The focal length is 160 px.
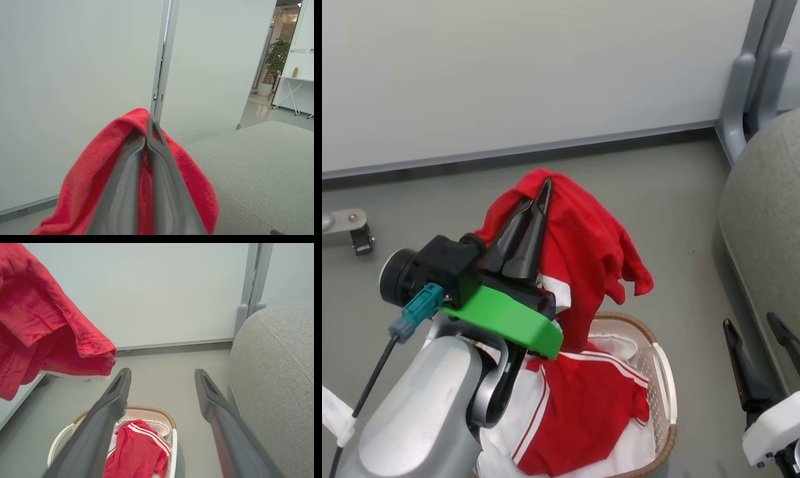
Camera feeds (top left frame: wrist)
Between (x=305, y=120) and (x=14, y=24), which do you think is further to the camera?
(x=305, y=120)

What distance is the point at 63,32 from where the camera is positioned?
45.2cm

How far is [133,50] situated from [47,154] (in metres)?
0.52

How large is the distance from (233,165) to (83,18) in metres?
0.68

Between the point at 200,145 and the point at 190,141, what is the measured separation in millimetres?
440

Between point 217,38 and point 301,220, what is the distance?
0.87 meters

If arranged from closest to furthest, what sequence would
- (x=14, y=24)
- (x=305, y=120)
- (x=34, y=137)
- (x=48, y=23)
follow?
(x=14, y=24) < (x=48, y=23) < (x=34, y=137) < (x=305, y=120)

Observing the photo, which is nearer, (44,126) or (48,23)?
(48,23)

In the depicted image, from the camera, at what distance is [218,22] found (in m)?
0.88

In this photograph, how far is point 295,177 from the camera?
1.696ft

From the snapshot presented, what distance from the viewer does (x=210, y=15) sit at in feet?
2.69

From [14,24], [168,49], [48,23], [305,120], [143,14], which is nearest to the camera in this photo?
[14,24]

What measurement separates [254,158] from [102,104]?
594 mm

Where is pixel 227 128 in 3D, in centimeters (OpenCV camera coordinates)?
(57.7, 8.9, 137.3)

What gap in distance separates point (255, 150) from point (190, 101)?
1.372ft

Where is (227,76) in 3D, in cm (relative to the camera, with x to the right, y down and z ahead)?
(47.0, -27.4, 110.8)

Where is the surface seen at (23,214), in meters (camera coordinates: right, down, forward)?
(-0.537, 0.395, 0.583)

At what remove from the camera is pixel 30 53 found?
1.365 feet

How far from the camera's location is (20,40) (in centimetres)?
39.2

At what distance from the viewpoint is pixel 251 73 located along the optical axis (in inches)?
50.67

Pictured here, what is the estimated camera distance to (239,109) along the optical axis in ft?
4.53

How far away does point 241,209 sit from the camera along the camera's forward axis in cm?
42.5
